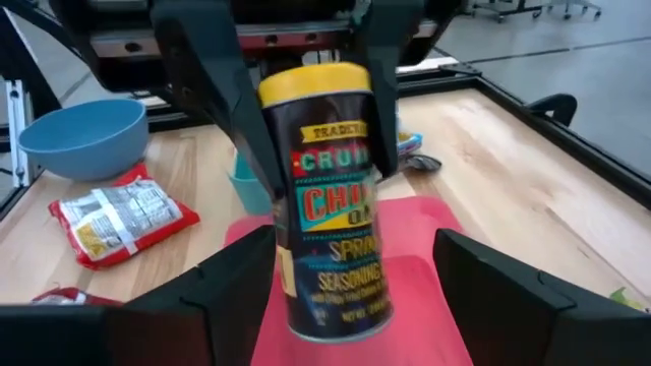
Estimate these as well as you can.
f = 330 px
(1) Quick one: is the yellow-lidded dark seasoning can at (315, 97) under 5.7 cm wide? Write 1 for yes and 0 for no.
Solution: 1
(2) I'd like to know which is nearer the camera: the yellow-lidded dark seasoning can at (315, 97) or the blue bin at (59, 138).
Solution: yellow-lidded dark seasoning can
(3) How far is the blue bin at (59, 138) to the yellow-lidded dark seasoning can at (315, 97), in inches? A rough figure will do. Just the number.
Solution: 20
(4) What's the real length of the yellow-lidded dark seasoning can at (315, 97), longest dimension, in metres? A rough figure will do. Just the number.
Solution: 0.10
